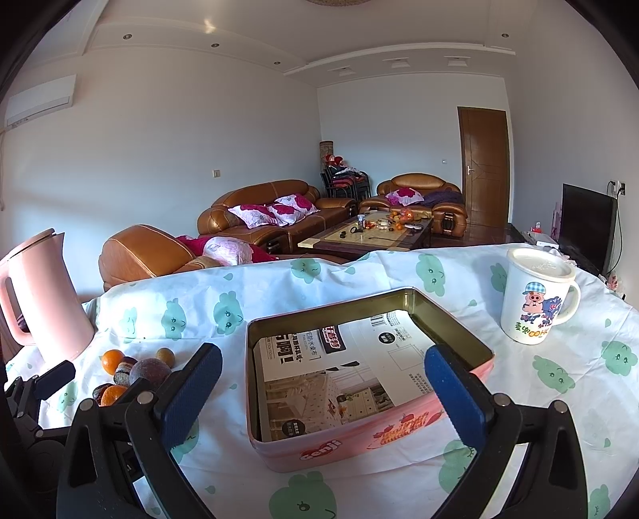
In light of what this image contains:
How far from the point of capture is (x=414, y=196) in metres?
3.232

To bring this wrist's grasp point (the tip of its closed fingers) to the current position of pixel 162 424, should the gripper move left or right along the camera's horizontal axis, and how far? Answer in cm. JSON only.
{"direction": "left", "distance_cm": 5.0}

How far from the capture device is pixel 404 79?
10.271ft

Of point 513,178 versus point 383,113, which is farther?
point 383,113

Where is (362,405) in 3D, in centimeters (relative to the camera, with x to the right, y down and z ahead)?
(3.6, 11.4, 19.2)

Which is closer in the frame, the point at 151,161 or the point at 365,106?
the point at 151,161

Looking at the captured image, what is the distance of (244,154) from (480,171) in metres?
3.743

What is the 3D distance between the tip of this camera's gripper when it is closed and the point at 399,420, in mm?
82

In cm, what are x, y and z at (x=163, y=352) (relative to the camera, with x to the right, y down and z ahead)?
(-19.3, 9.4, 24.2)

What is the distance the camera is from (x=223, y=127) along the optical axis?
2.462 m

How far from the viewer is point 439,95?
9.849ft

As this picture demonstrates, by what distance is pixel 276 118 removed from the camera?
321.3 centimetres

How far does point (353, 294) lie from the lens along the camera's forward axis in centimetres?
30.7

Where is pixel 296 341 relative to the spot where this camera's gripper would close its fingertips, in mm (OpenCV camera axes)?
(-30, 39, 144)

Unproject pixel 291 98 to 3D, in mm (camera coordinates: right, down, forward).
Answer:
(-526, -3023, 3374)

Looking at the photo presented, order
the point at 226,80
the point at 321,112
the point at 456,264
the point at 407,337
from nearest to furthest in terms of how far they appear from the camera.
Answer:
the point at 407,337, the point at 456,264, the point at 226,80, the point at 321,112

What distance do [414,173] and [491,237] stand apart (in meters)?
1.648

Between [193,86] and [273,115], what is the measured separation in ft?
4.803

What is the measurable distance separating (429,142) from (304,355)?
4.389 meters

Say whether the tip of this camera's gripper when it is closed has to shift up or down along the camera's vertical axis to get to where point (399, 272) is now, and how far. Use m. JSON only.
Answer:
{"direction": "up", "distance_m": 0.040}

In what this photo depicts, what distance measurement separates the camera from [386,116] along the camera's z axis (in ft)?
11.769

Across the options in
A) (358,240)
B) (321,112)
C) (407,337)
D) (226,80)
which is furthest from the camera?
(321,112)

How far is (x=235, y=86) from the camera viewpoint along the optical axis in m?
2.422

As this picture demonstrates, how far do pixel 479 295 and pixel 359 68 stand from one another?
4434 mm

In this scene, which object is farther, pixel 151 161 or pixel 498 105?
pixel 498 105

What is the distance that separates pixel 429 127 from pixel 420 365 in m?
4.424

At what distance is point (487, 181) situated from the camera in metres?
3.264
